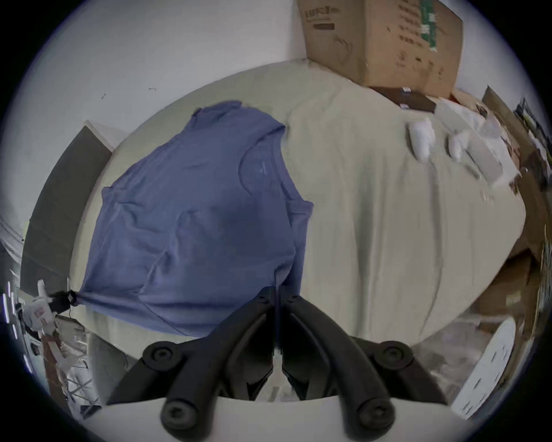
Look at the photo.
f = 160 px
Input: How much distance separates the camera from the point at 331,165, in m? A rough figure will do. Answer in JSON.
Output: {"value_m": 0.23}
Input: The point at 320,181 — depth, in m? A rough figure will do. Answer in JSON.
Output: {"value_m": 0.22}
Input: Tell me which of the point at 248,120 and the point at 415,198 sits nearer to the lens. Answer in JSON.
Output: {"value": "point at 415,198"}
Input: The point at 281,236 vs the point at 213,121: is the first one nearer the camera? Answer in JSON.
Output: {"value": true}
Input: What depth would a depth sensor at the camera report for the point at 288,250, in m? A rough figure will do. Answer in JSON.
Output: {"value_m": 0.19}
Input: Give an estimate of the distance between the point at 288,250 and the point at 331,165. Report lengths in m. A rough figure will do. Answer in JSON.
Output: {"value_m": 0.14}
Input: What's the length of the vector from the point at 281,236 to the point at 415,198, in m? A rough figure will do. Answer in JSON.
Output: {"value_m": 0.20}
